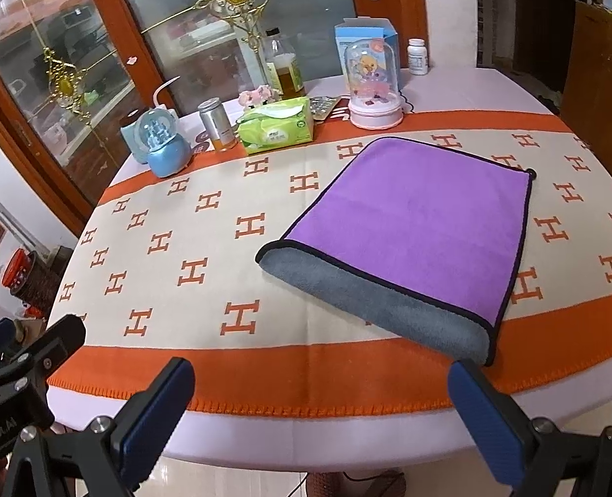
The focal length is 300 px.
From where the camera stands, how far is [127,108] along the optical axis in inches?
34.69

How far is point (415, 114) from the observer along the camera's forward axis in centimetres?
55.2

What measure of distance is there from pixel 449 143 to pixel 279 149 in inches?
12.58

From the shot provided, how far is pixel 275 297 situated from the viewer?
364mm

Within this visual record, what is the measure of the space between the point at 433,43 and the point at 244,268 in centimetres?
80.9

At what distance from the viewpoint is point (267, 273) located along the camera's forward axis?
0.389 metres

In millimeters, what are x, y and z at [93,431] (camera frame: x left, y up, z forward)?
(64, -52, 61)

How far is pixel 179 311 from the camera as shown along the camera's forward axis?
0.385m

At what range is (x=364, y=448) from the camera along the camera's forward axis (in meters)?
0.237

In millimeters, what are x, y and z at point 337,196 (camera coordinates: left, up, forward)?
(-45, 76, 438)

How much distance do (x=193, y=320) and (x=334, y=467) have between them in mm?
250

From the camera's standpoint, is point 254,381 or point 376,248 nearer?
point 254,381

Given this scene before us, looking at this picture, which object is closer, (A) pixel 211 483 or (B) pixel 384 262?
(B) pixel 384 262

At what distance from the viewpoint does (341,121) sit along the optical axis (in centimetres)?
58.5

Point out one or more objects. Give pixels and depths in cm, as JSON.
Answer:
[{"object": "towel", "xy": [412, 229], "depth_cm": 37.3}]

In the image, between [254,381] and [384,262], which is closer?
[254,381]

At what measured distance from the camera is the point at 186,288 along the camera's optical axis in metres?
0.406

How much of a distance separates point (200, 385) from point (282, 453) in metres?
0.125
